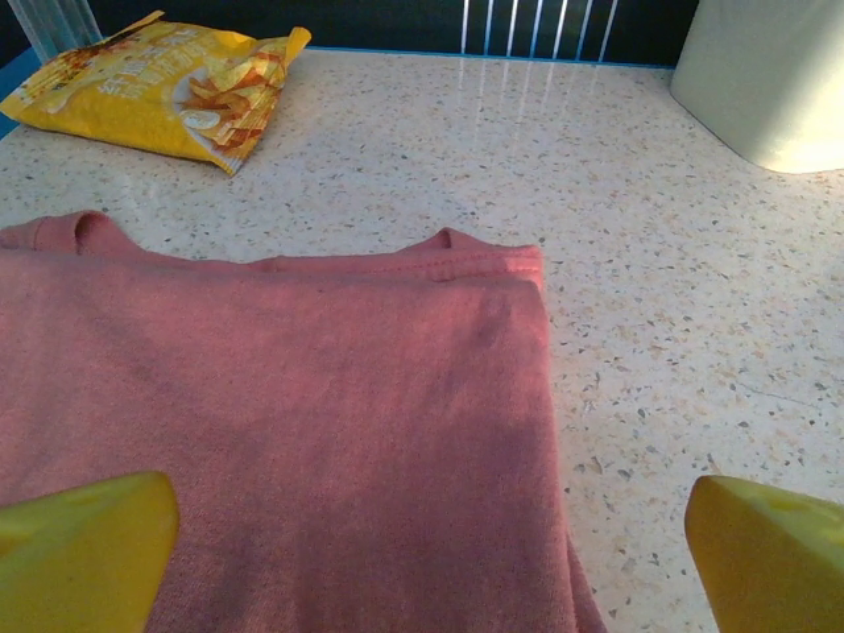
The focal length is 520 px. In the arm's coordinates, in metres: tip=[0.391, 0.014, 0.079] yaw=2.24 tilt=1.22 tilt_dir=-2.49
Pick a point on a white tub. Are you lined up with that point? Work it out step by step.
White tub: pixel (772, 79)
Going straight down, the gripper lands at: (421, 578)
Gap right in the picture ≈ 0.183 m
Gap up in the picture ≈ 0.241 m
Picture right, in the arm's axes = (cos(yaw), sin(yaw)) = (cos(2.24), sin(2.24)) = (-0.620, 0.784)
Picture up, in the arm's axes = (-sin(yaw), cos(yaw)) = (-0.784, -0.620)
Move = gap right × picture right + gap up × picture up = 0.183 × (-0.620, 0.784) + 0.241 × (-0.784, -0.620) = (-0.302, -0.006) m
Goal = tip + move = (0.391, 0.014) + (-0.302, -0.006) = (0.089, 0.008) m
Distance to move = √((-0.302)² + (-0.006)²) = 0.302 m
Lined up (within 0.02 m)? 0.302 ≥ 0.02, so no
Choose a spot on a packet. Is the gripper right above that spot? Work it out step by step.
Packet: pixel (173, 86)
Going straight down, the gripper lands at: (421, 578)
Gap right in the picture ≈ -0.145 m
Gap up in the picture ≈ 0.255 m
Picture right, in the arm's axes = (cos(yaw), sin(yaw)) = (cos(2.24), sin(2.24)) = (-0.620, 0.784)
Picture up, in the arm's axes = (-sin(yaw), cos(yaw)) = (-0.784, -0.620)
Move = gap right × picture right + gap up × picture up = -0.145 × (-0.620, 0.784) + 0.255 × (-0.784, -0.620) = (-0.110, -0.272) m
Goal = tip + move = (0.391, 0.014) + (-0.110, -0.272) = (0.281, -0.258) m
Distance to move = √((-0.110)² + (-0.272)²) = 0.293 m
Lined up (within 0.02 m)? 0.293 ≥ 0.02, so no
